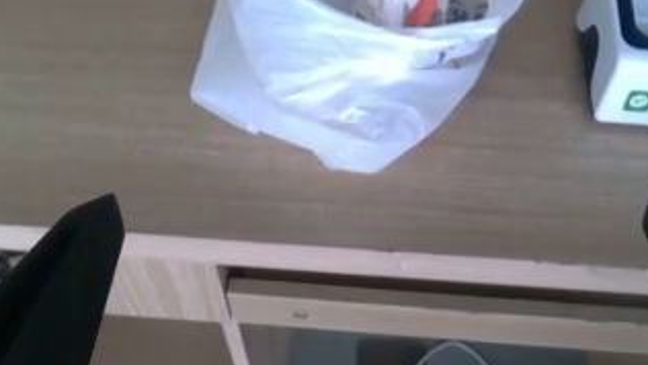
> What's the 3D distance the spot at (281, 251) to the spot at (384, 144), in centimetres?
The actual distance between the spot at (281, 251) and the spot at (384, 144) is close to 8.6 centimetres.
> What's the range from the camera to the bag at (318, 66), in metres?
The bag at (318, 66) appears at a camera distance of 0.383 metres.
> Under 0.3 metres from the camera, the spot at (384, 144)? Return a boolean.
False
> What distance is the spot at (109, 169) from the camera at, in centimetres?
Seen from the camera, the spot at (109, 169) lies at a depth of 43.3 centimetres.
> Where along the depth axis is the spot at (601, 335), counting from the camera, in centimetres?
From the lens, the spot at (601, 335) is about 48.7 centimetres away.
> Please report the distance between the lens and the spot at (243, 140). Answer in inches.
The spot at (243, 140) appears at a camera distance of 17.6 inches.
